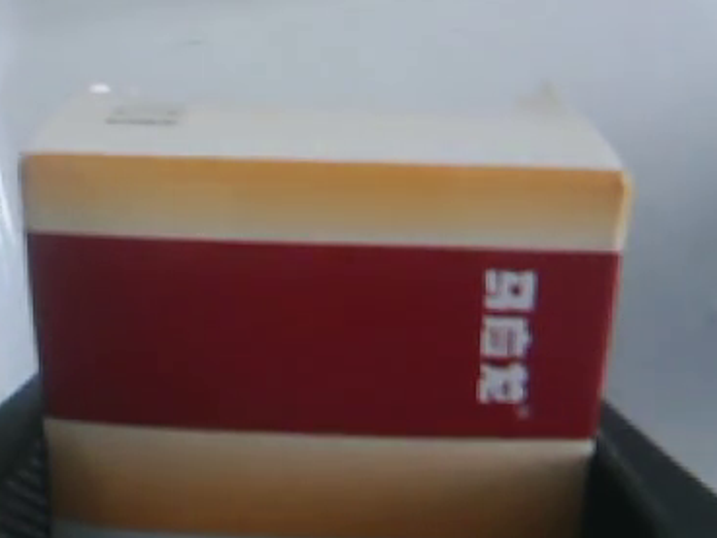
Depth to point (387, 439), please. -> Somewhere near 10.1 centimeters.
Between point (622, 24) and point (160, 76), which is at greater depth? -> Point (622, 24), by depth.
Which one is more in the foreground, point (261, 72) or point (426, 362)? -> point (426, 362)
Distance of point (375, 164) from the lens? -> Looks like 9.2 centimeters.
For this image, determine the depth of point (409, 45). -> 22.4 centimeters from the camera.
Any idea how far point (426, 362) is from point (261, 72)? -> It's about 13.1 centimeters.
